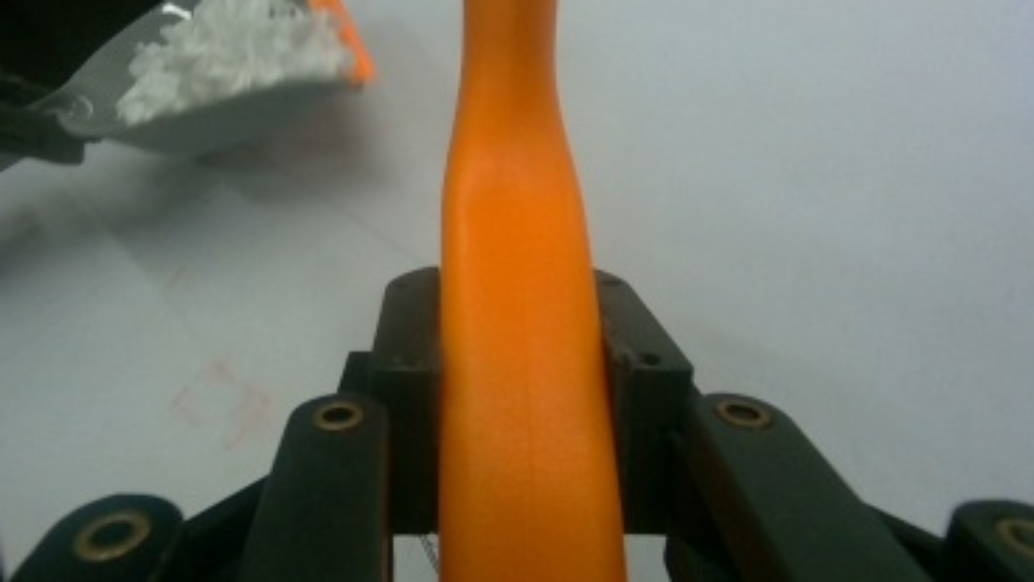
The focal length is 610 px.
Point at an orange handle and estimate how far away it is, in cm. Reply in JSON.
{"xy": [529, 521], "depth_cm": 7.0}
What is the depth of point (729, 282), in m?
0.217
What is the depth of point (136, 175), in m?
0.391
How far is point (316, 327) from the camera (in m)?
0.262
